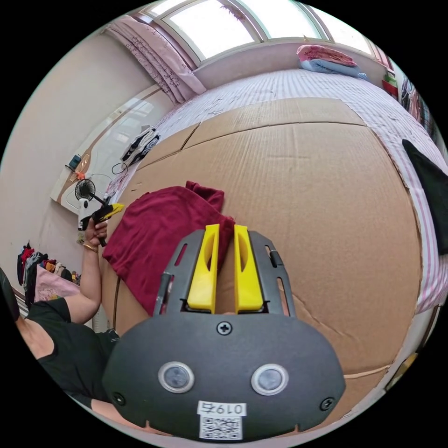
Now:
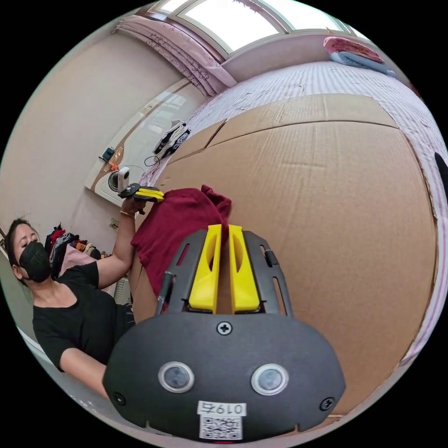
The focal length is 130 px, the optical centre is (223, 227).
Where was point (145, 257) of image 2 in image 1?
[123, 268]
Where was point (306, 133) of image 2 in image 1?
[286, 132]
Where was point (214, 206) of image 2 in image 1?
[204, 201]
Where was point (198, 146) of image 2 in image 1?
[173, 149]
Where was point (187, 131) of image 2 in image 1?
[157, 137]
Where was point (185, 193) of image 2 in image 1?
[165, 193]
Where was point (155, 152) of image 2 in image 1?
[123, 159]
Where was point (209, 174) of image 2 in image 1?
[190, 173]
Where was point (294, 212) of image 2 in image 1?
[290, 196]
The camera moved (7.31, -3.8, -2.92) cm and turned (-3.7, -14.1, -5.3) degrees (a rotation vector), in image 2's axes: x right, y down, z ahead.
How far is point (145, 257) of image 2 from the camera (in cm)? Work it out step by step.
Match in image 1: (123, 268)
Lens distortion: too large to triangulate
Estimated depth ≈ 55.8 cm
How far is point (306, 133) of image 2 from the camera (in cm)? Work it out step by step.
Match in image 1: (286, 132)
Lens distortion: too large to triangulate
Estimated depth ≈ 30.6 cm
